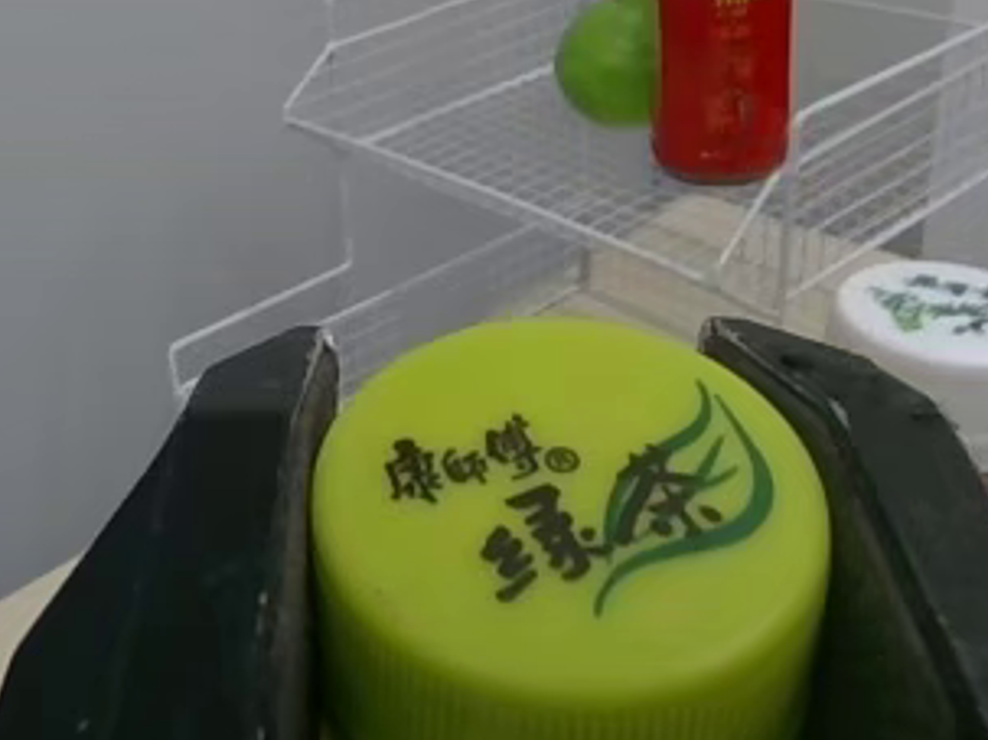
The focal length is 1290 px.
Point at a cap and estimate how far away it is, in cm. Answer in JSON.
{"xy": [572, 529], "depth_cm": 7.2}
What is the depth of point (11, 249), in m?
0.68
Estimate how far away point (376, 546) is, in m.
0.07
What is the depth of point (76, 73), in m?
0.67
